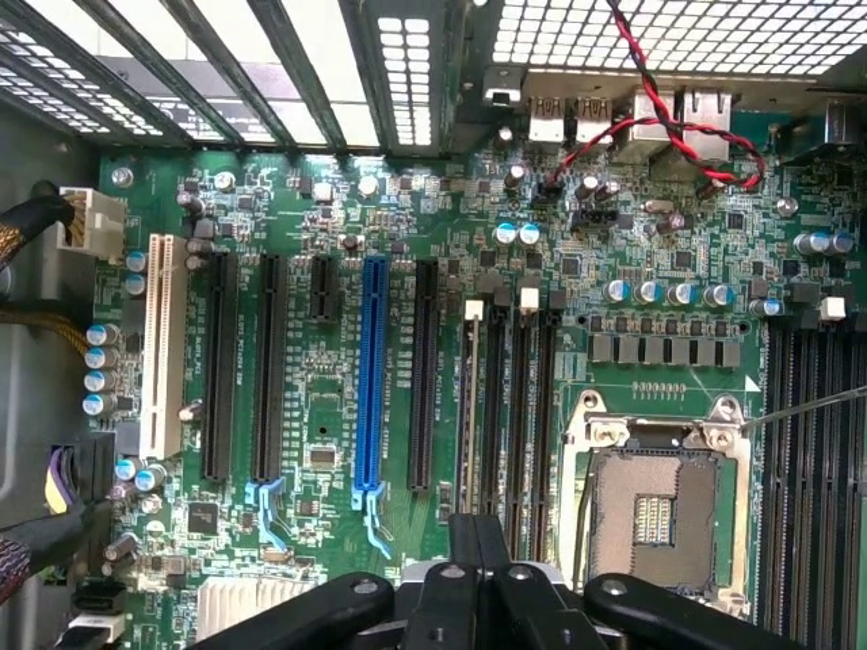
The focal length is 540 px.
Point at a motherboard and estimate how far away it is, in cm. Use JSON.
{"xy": [359, 351], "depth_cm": 21.6}
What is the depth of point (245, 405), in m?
0.216
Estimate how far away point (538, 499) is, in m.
0.212
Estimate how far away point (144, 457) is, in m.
0.200
